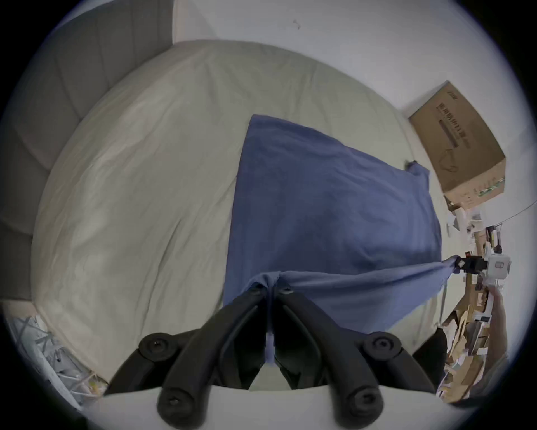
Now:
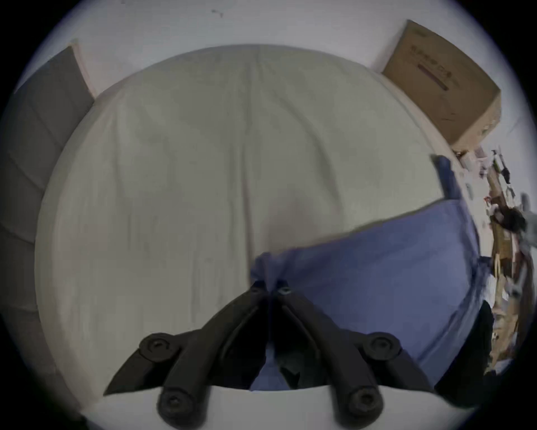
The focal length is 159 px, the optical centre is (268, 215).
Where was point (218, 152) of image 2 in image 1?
[282, 112]
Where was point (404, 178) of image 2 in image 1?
[381, 172]
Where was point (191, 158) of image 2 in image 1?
[267, 109]
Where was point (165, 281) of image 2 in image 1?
[236, 149]
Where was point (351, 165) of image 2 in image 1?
[347, 148]
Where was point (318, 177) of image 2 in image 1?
[327, 143]
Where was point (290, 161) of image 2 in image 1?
[315, 131]
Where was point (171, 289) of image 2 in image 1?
[238, 153]
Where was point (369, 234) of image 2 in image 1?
[346, 180]
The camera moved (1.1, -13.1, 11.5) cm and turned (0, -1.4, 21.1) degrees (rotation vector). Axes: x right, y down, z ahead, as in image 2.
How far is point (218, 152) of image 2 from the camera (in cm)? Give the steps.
Same point in image 1: (282, 112)
Lens distortion: too large to triangulate
Depth by eye ≈ 15.4 cm
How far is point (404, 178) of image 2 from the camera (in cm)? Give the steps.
Same point in image 1: (381, 172)
Lens distortion: too large to triangulate
Depth by eye ≈ 17.9 cm
